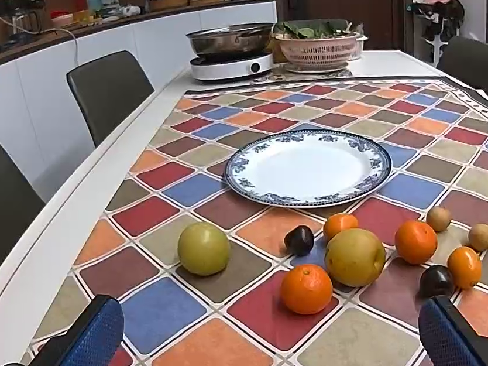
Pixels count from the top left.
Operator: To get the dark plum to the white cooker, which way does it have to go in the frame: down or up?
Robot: up
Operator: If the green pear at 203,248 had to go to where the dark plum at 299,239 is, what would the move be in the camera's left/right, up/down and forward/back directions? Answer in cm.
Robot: right: 8.4, up: 0.6 and forward: 1.9
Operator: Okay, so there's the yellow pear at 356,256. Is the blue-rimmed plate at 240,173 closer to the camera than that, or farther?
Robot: farther
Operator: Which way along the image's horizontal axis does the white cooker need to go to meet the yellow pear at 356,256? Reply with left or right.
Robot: right
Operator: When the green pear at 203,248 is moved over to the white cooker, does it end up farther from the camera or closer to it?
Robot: farther
